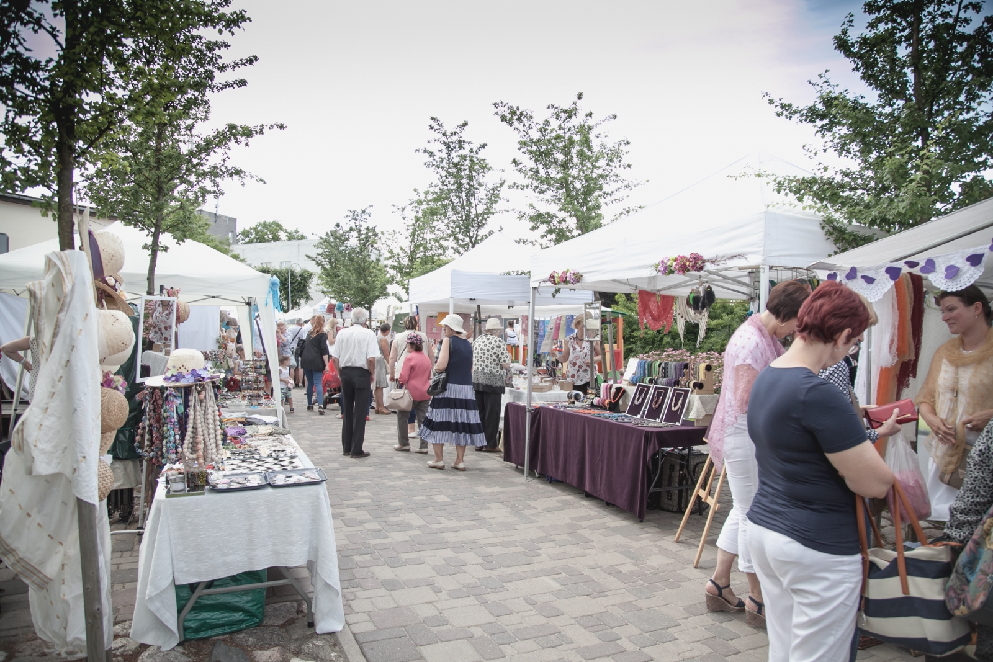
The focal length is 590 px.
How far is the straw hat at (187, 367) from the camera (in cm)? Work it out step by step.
Edge pixels: (145, 384), (221, 373)
True span ~ 39.8 cm
Span in pixels = sqrt((221 - 145)**2 + (384 - 373)**2) = 77 px
Depth = focal length * true span / span in pixels = 590 * 39.8 / 77 = 305.0 cm
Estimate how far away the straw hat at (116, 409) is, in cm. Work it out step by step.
Edge pixels: (103, 386), (103, 433)
True span ~ 22.5 cm
Span in pixels = 433 - 386 = 47 px
Depth = focal length * true span / span in pixels = 590 * 22.5 / 47 = 282.4 cm
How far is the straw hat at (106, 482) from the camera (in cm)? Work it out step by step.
Edge pixels: (102, 459), (103, 500)
True span ~ 18.6 cm
Span in pixels = sqrt((103 - 102)**2 + (500 - 459)**2) = 41 px
Depth = focal length * true span / span in pixels = 590 * 18.6 / 41 = 267.7 cm
